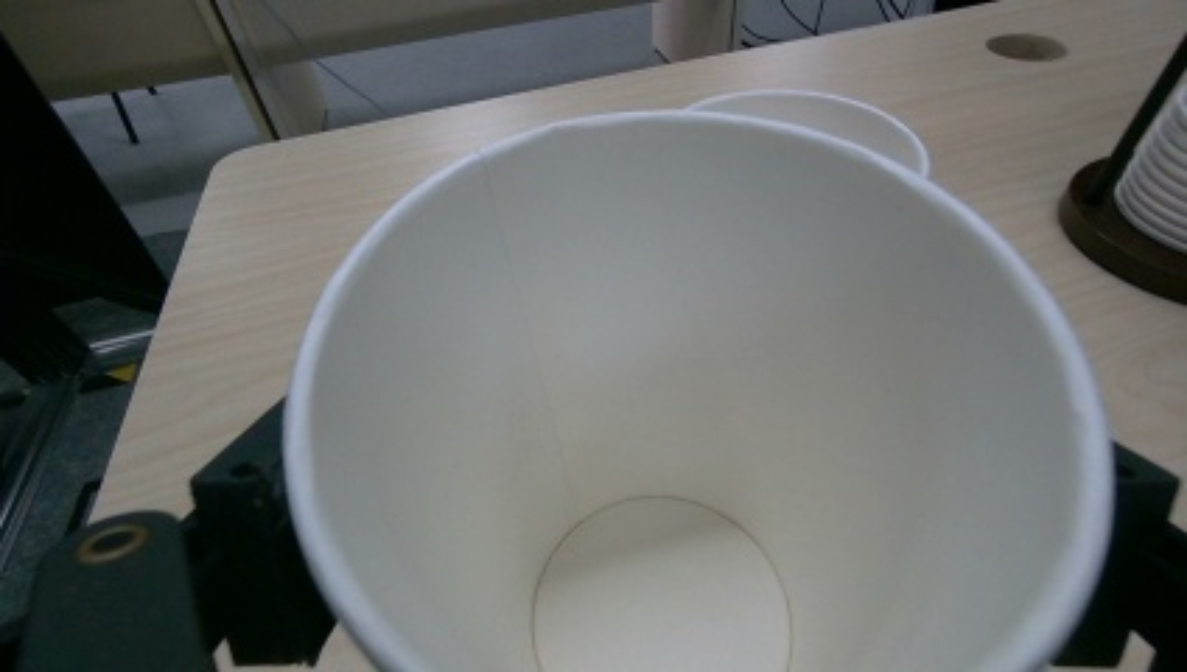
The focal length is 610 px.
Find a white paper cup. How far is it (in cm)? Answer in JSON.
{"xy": [695, 424], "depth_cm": 14.4}
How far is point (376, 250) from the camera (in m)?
0.082
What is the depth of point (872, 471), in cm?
9.8
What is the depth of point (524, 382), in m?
0.120
